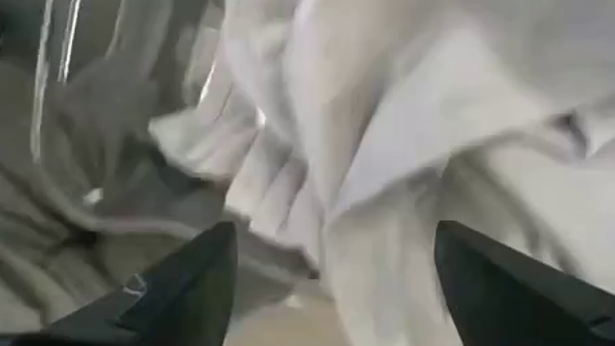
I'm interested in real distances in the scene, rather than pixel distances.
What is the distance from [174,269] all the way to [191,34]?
0.643ft

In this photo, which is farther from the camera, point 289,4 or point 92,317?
point 289,4

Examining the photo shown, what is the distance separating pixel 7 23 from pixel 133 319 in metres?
0.276

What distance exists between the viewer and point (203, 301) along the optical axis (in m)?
0.076

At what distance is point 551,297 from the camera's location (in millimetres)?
68

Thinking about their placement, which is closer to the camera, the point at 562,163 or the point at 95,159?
the point at 562,163

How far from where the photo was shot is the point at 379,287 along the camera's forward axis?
16.3cm

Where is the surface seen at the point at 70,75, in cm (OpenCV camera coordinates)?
(-14.7, -6.1, 26.6)

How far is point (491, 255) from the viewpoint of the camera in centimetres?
8.4

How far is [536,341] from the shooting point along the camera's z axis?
70 millimetres

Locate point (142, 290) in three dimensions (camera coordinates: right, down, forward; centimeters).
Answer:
(-2.6, 1.9, 6.9)

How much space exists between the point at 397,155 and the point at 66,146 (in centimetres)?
22.8

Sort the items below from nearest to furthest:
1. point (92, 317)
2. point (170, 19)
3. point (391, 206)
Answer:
1. point (92, 317)
2. point (391, 206)
3. point (170, 19)

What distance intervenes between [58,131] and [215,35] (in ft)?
0.417

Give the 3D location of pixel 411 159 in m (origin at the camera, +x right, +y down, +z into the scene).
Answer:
(0.036, -0.005, 0.151)

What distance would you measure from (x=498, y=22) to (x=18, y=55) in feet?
0.892

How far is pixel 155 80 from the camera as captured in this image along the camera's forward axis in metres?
0.258

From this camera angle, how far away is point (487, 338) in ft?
0.275

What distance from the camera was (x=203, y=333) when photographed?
0.077m

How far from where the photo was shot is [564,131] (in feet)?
0.544

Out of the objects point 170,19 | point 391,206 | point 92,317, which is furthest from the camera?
point 170,19

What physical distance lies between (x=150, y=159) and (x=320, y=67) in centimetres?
15.5
